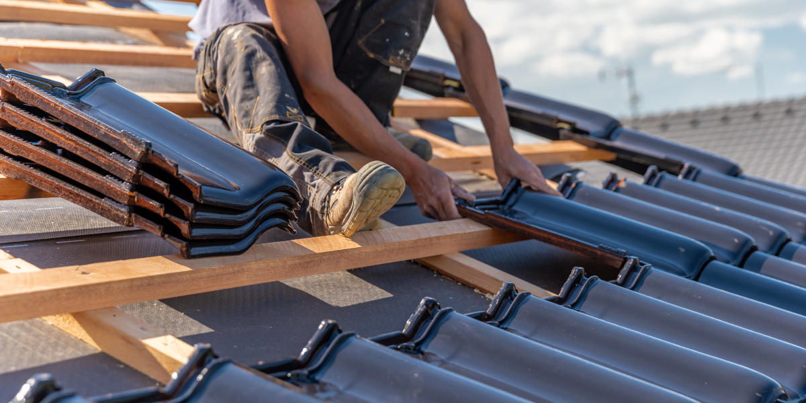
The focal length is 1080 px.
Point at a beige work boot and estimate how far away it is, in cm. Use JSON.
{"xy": [363, 198], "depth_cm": 298.1}
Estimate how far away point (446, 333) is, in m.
2.609
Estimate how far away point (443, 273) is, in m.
3.261
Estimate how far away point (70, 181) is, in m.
2.888
